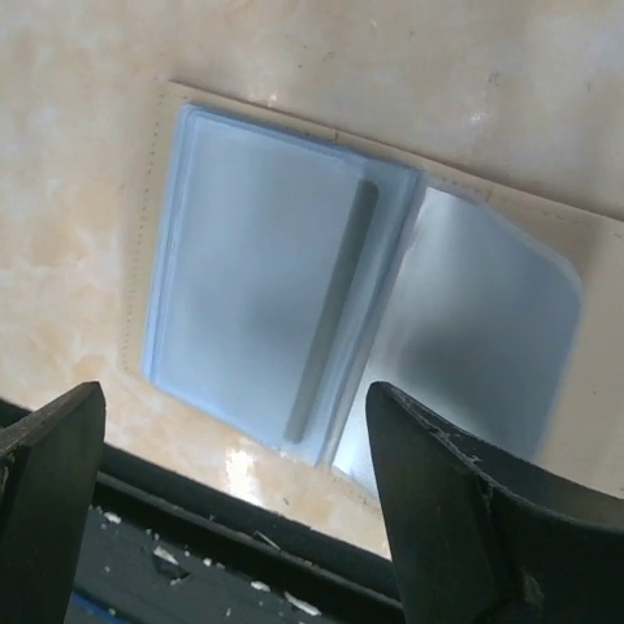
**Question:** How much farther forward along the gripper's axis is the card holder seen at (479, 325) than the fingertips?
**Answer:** 12 mm

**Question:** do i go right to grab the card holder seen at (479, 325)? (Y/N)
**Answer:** Y

